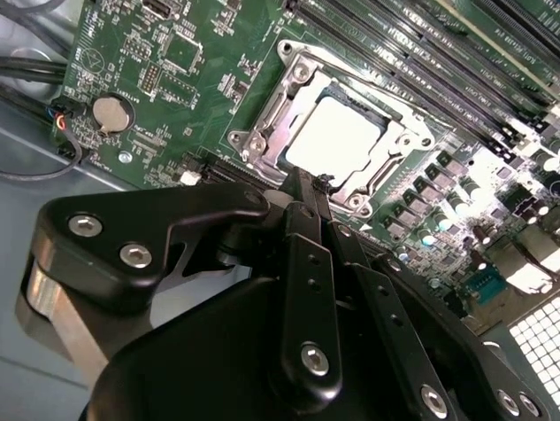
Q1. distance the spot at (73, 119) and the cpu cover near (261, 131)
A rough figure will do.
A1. 4 inches

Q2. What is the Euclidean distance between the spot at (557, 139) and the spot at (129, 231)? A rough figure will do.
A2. 9 inches

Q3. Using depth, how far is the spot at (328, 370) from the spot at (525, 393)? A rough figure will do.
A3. 2 inches

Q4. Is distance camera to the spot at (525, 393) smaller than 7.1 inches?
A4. yes

